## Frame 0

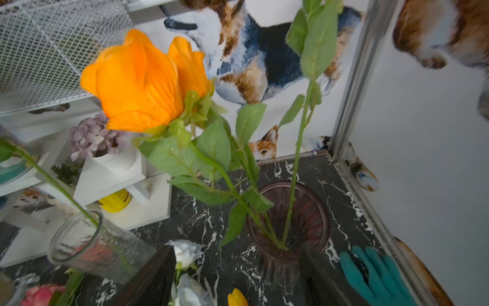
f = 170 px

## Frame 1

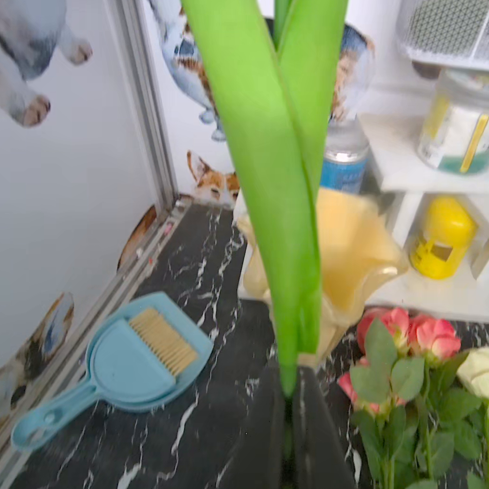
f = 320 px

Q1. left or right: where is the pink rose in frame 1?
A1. right

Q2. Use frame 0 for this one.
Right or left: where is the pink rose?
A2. left

